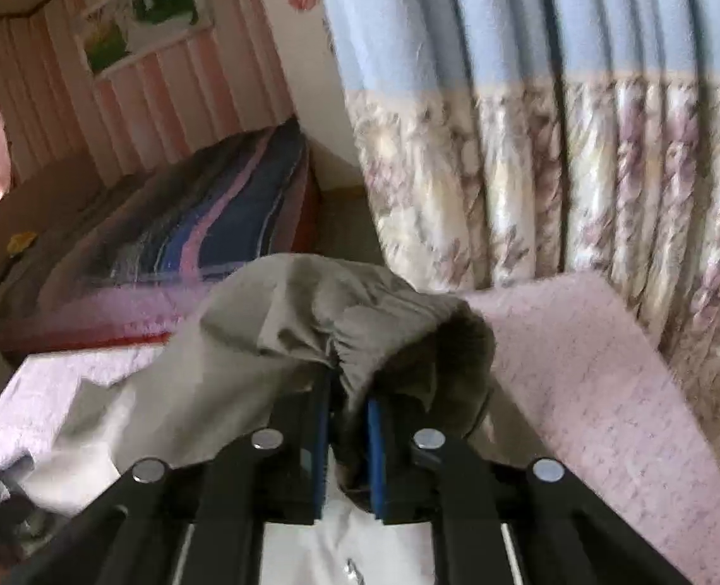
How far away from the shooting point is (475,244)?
0.455 meters

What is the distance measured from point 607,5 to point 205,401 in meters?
0.485

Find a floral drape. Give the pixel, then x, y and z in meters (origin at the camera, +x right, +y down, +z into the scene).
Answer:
(628,175), at (0.328, -0.133, 0.373)

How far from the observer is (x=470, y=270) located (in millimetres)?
464

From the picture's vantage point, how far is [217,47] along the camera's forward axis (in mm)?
2471

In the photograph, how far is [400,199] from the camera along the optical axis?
19.00 inches

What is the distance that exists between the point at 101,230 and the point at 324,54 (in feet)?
5.618

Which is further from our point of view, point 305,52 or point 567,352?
point 305,52

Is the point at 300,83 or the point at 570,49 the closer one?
the point at 570,49

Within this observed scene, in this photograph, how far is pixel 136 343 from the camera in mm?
1527

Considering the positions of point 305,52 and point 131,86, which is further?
point 131,86

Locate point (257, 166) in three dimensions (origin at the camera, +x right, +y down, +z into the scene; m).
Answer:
(-0.549, -0.671, 1.955)

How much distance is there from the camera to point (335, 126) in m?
2.357

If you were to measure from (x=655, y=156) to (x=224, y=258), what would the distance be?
125.3 cm

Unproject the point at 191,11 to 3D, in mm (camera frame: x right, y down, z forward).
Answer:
(-1322, -2190, 2256)

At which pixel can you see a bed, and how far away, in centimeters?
(192, 226), 146.3 centimeters

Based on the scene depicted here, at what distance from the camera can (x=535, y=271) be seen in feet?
1.566

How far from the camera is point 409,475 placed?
2.95 inches

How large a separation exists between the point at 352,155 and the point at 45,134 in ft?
9.259
